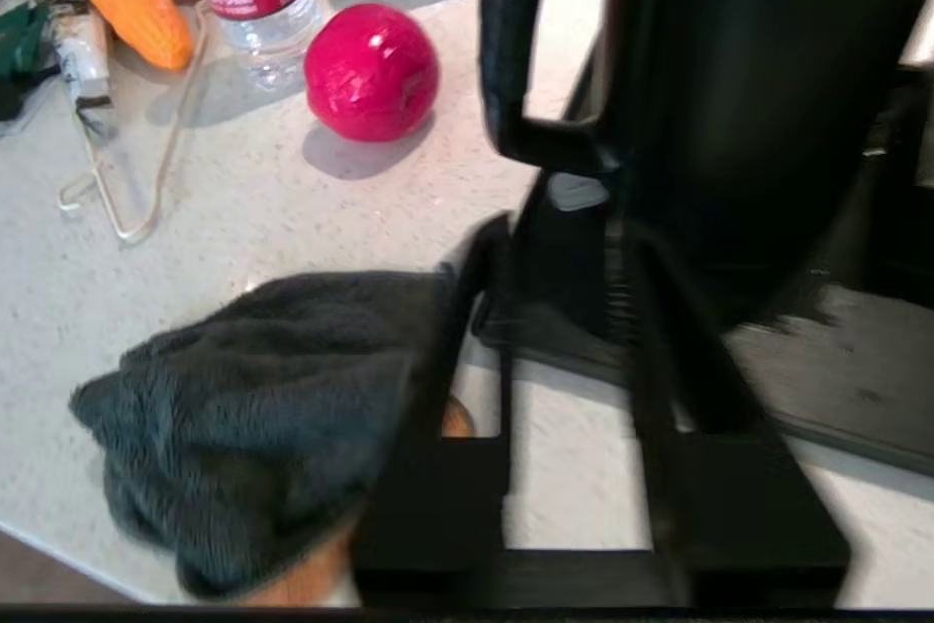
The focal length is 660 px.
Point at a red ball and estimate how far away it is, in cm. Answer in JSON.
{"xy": [371, 73], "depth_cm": 36.1}
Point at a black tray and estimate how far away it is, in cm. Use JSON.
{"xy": [921, 399], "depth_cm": 29.5}
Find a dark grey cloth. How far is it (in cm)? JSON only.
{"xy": [265, 410], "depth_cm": 28.2}
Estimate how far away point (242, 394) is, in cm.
28.2
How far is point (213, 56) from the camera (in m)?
0.472
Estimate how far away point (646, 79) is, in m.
0.267
